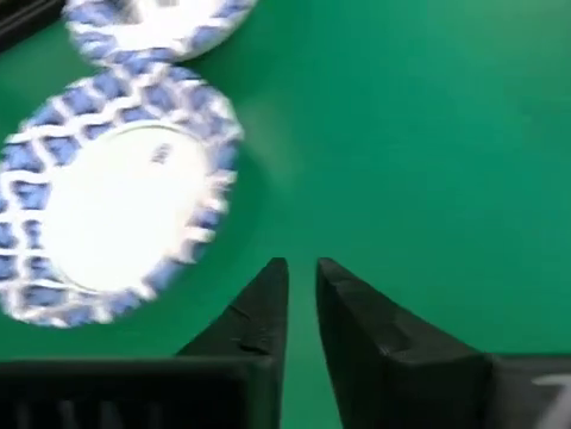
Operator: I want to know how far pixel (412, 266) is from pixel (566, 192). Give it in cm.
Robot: 9.2 cm
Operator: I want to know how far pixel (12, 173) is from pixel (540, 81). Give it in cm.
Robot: 36.2 cm
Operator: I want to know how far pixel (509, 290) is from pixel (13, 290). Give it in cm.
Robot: 29.0 cm
